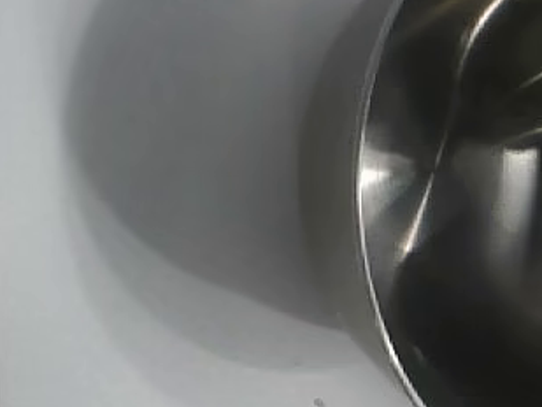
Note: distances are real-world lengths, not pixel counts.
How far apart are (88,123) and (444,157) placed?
14.6cm

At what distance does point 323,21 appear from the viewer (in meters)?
0.374

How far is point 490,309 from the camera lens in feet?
1.200

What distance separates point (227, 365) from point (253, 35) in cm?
13.0

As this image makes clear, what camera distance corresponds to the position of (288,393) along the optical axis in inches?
14.59

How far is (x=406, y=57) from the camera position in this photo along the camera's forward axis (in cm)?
35.3

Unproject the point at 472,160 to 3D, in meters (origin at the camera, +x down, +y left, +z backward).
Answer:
(-0.018, -0.084, -0.376)

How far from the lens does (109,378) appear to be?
0.334 metres

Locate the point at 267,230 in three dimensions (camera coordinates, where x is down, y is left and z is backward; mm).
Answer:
(11, 1, -363)

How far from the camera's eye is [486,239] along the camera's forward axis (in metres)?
0.375

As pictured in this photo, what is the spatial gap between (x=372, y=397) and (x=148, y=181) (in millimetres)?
136

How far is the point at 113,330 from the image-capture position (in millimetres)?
334

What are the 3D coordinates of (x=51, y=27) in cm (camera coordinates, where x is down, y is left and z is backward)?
(-6.2, 7.7, -31.9)

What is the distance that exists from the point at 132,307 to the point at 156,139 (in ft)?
0.205

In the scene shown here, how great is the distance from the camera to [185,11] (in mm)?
344

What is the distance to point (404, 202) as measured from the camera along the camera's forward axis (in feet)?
1.224

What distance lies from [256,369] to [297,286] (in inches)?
1.43
